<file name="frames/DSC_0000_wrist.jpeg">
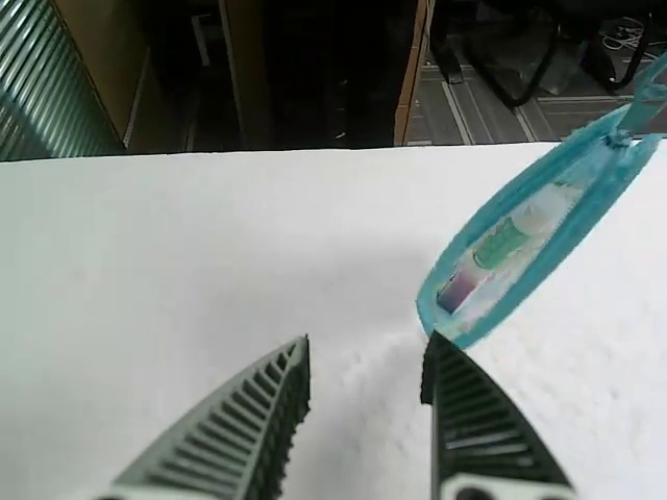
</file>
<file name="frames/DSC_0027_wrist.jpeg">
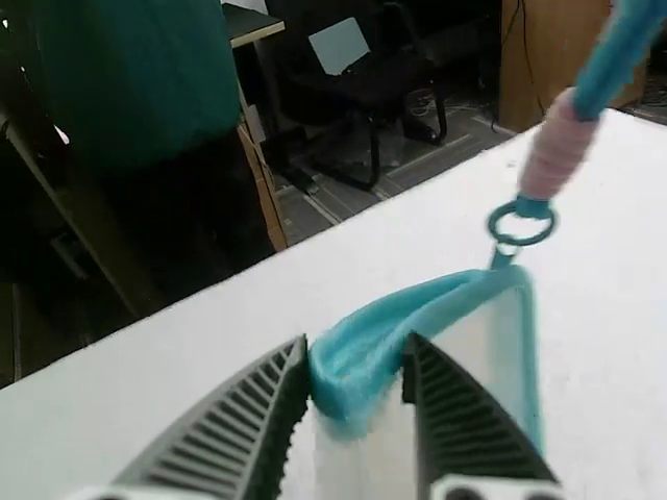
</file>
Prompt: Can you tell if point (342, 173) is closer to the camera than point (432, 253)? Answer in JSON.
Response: {"result": false}

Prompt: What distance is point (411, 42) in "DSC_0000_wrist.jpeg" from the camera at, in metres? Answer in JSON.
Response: {"result_m": 1.234}

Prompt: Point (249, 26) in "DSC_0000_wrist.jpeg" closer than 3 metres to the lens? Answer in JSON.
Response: {"result": true}

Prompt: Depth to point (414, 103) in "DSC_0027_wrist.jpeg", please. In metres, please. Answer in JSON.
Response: {"result_m": 2.937}

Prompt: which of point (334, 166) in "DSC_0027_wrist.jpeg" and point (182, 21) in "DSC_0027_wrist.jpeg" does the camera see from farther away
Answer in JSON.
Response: {"result": "point (334, 166) in \"DSC_0027_wrist.jpeg\""}

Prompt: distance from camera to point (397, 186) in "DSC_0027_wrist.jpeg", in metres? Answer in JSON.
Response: {"result_m": 2.247}

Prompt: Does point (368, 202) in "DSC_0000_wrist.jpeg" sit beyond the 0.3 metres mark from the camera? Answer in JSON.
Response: {"result": true}

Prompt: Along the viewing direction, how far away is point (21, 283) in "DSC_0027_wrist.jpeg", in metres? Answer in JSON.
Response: {"result_m": 1.672}

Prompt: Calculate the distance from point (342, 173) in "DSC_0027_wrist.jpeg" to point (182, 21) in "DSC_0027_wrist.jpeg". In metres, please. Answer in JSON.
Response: {"result_m": 1.473}

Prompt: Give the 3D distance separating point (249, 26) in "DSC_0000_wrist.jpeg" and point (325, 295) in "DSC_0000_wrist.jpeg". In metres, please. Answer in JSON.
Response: {"result_m": 1.116}

